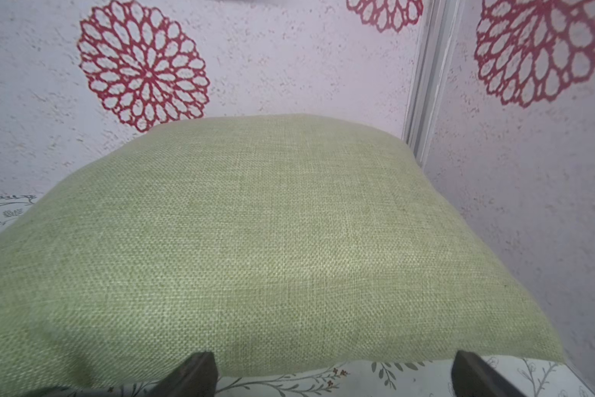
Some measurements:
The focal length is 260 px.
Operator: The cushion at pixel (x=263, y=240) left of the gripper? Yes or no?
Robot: Yes
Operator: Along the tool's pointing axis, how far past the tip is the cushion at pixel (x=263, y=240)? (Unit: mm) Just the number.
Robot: 74
